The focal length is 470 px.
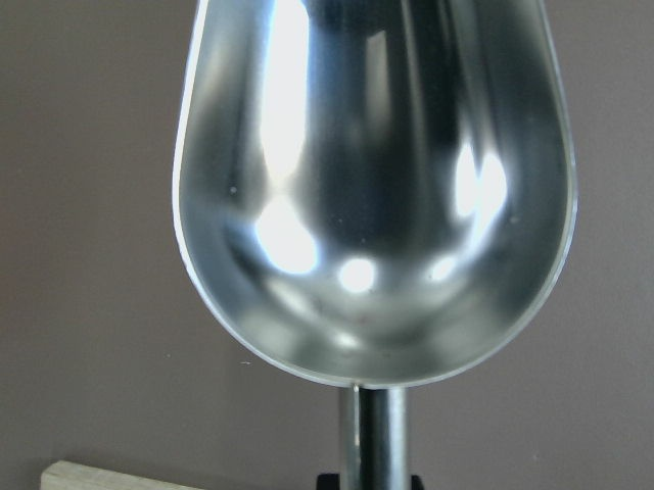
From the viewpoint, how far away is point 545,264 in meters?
0.12

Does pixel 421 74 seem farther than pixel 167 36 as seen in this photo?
No

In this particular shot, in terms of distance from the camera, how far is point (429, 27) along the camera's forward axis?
13.2cm

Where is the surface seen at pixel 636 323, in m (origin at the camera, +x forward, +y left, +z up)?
(0.277, -0.181, -0.047)

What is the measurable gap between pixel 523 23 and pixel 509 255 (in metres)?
0.08

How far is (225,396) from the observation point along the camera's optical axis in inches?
12.24

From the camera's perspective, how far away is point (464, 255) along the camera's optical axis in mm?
127

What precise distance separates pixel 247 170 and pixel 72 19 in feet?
0.85

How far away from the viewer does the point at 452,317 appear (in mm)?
121

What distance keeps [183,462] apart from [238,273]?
0.25 m

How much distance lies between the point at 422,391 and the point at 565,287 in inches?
4.19

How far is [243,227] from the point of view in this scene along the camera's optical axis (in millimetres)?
127

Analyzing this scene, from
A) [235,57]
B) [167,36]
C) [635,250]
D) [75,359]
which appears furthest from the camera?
[75,359]

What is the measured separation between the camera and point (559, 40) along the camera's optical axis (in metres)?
0.27

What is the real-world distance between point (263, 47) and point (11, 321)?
301 mm

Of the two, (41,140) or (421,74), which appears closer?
(421,74)

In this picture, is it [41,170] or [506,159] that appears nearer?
[506,159]

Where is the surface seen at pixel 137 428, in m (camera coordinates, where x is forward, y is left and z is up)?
(0.321, 0.130, -0.126)

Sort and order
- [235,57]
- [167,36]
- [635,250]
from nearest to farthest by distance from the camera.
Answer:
[235,57], [635,250], [167,36]

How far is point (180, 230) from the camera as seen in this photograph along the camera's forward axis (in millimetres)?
117

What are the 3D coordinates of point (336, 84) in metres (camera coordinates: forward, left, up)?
(0.135, -0.002, 0.046)

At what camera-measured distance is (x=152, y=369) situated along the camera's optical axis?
1.036ft

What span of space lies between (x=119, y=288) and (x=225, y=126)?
0.743 feet
